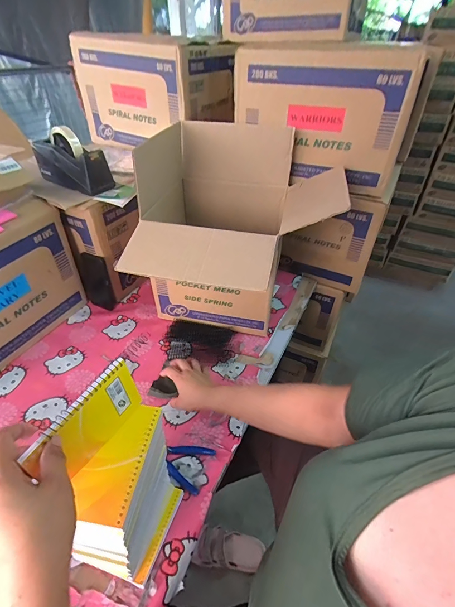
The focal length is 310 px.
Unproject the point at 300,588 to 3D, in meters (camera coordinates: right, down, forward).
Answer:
(0.054, 0.209, 0.230)

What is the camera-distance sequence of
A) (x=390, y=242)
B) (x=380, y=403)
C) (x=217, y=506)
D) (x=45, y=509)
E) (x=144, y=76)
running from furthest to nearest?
(x=390, y=242), (x=217, y=506), (x=144, y=76), (x=380, y=403), (x=45, y=509)

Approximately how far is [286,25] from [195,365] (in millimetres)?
989

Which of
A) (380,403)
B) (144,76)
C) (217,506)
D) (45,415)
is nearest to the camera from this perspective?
(380,403)

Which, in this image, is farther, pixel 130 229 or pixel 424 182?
pixel 424 182

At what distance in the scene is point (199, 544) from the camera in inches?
40.48

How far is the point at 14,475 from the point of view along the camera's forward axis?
0.793 feet

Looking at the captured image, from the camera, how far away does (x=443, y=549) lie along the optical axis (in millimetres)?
186

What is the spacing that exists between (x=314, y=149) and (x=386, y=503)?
0.791 m

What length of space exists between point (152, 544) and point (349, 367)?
4.189ft

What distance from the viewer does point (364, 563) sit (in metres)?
0.220

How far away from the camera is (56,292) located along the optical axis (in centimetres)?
79.3

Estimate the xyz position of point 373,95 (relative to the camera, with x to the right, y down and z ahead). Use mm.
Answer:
(320, -457, 688)

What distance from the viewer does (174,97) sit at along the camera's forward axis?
854 millimetres

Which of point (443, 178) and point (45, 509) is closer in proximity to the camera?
point (45, 509)

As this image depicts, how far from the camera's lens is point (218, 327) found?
2.720ft

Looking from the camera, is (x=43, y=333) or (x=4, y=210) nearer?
(x=4, y=210)

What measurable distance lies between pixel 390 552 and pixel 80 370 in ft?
2.272

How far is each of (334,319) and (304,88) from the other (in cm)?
69.2

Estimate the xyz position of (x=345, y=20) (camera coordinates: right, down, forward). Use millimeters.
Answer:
(334, -801, 888)

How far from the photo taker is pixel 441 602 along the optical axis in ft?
0.567

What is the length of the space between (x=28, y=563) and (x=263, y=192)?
83.8 cm

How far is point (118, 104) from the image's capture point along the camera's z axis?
0.952 meters
